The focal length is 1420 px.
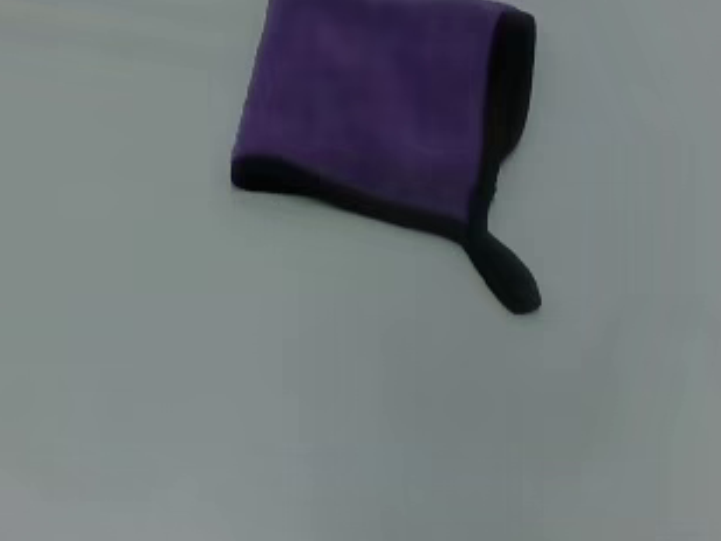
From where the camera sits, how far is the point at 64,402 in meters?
0.526

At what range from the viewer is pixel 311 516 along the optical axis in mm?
510

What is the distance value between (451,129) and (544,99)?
6.0 centimetres

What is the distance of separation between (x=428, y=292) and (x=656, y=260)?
94 mm

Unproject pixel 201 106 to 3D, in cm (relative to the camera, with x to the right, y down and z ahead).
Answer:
(-6.8, -7.1, 60.6)

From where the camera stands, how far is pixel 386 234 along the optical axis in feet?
1.891

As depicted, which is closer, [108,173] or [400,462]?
[400,462]

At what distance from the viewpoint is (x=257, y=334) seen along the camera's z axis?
21.57 inches

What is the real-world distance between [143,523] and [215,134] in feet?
0.581

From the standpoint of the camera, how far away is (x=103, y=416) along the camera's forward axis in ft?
1.722

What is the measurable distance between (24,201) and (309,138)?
119mm

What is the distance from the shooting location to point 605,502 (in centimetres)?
52.1

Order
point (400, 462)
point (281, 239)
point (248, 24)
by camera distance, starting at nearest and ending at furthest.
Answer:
1. point (400, 462)
2. point (281, 239)
3. point (248, 24)

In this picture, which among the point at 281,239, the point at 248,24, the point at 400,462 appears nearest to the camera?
the point at 400,462

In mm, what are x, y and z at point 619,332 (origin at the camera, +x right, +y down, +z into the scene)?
(100, 24, 560)

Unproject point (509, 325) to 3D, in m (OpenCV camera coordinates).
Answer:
(0.058, 0.021, 0.558)

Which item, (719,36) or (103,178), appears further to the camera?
(719,36)

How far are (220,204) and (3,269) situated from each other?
91 mm

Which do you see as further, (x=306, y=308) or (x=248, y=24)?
(x=248, y=24)

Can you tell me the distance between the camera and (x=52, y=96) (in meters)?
0.604

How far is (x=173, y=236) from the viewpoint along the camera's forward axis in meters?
0.569

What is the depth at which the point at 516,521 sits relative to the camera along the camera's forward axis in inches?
20.25

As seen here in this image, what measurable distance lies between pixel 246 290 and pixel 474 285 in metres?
0.091
